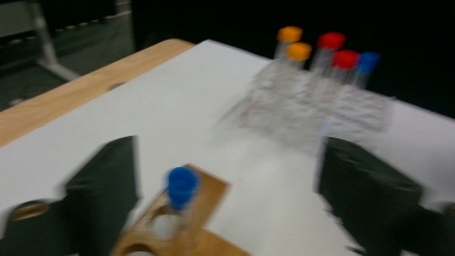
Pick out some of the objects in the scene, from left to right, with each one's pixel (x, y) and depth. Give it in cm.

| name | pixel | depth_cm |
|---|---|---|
| blue capped test tube | [183, 183] | 12.7 |
| blue capped test tube | [367, 60] | 28.9 |

